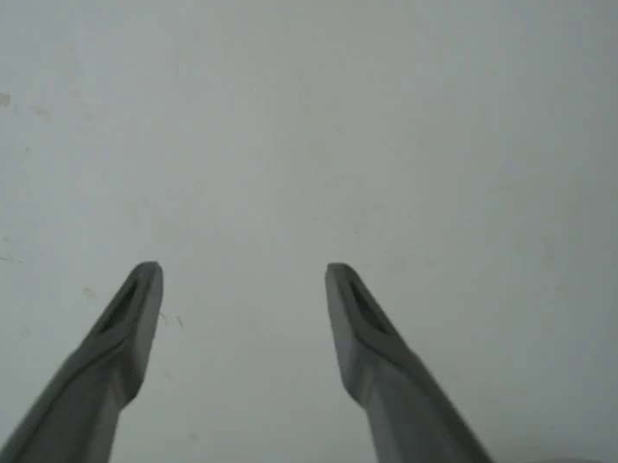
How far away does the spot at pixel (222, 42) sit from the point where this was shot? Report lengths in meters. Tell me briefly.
About 0.438 m from the camera.
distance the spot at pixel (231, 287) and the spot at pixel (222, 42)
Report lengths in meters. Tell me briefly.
Just about 0.269 m.
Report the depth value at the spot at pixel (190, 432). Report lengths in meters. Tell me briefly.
Close to 0.522 m.
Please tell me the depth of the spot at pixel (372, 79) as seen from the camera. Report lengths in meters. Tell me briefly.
Approximately 0.460 m.
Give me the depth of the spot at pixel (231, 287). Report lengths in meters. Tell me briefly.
Looks like 0.491 m.
